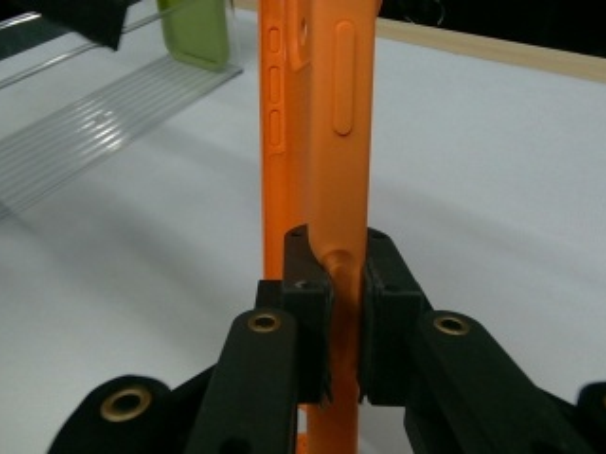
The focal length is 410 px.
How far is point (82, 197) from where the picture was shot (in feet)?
0.871

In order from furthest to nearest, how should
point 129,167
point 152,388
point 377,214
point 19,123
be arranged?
point 19,123, point 129,167, point 377,214, point 152,388

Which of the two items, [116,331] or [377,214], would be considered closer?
[116,331]

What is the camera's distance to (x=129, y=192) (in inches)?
10.47

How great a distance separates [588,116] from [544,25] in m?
1.207

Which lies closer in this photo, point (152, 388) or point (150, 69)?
point (152, 388)

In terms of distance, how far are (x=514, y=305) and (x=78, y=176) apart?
0.277 m

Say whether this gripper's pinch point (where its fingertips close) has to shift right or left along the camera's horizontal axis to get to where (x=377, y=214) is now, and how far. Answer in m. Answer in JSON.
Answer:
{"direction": "right", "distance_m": 0.036}

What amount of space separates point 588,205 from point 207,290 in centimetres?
21.1

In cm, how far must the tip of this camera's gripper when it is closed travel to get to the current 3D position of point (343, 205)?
3.7

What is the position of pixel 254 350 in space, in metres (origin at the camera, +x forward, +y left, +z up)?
(0.061, 0.007, -0.019)

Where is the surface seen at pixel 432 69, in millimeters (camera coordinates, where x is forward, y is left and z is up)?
(351, -110, 134)

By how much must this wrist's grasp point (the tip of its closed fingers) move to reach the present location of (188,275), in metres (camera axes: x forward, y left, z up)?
(0.103, 0.066, -0.019)

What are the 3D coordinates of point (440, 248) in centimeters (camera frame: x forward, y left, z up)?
(21.5, -7.1, -1.1)

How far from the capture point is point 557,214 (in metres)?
0.226

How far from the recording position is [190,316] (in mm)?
197

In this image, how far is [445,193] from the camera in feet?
0.798

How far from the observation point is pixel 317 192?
7.7 centimetres

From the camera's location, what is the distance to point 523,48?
41.4 centimetres

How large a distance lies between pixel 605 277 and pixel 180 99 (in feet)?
1.031

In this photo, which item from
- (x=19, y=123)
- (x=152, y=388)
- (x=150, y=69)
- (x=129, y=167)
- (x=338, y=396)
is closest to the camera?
(x=152, y=388)

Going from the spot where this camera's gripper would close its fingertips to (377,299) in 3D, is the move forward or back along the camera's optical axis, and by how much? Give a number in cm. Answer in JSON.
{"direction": "back", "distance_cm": 4.0}

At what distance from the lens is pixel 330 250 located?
8.0 centimetres

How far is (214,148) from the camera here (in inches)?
11.51

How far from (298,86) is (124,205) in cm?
18.6

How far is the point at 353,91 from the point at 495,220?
7.20 inches
